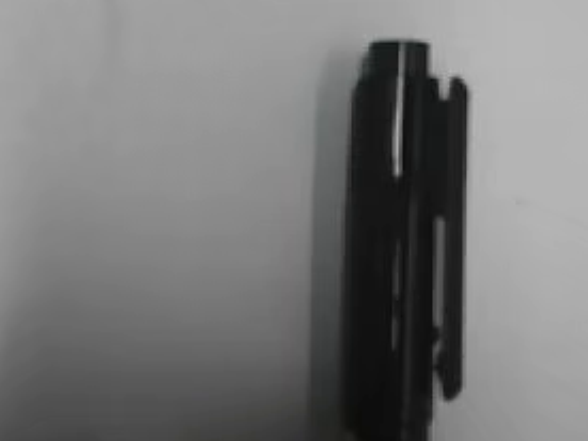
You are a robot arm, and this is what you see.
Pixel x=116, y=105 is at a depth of 12 cm.
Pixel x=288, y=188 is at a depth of 13 cm.
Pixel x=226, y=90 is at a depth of 13 cm.
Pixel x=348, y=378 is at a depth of 12 cm.
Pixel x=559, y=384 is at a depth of 14 cm.
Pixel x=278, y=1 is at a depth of 13 cm.
